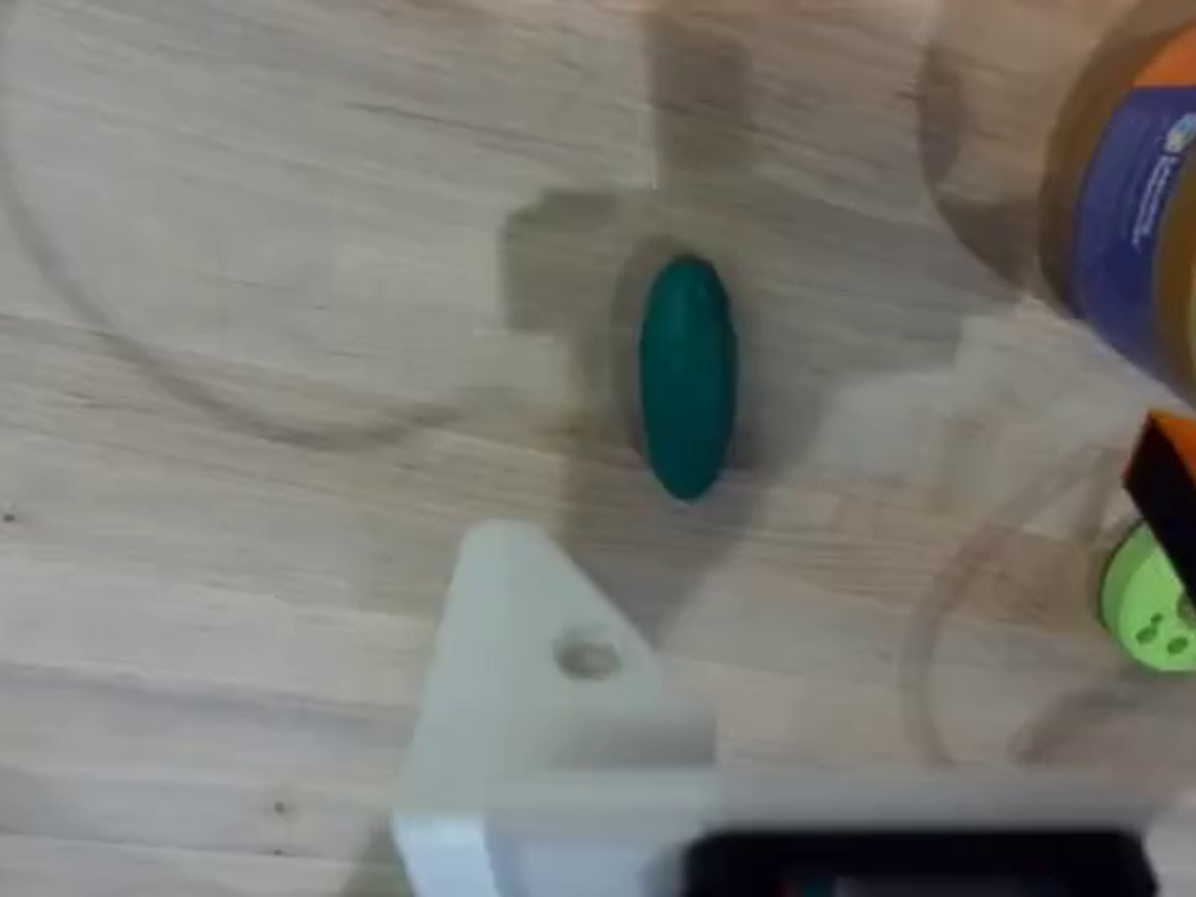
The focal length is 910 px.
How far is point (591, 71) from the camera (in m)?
0.29
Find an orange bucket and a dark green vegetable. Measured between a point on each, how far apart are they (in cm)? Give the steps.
Orange bucket: pixel (1164, 185), depth ~ 26.3 cm
Dark green vegetable: pixel (686, 374), depth ~ 30.5 cm
Difference across the image ~ 14.9 cm
Depth difference = 30.5 - 26.3 = 4.2 cm
Total distance = sqrt(difference across the image**2 + depth difference**2) = sqrt(14.9**2 + 4.2**2) = 15.5 cm
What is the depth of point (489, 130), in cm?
29.5
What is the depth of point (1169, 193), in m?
0.26
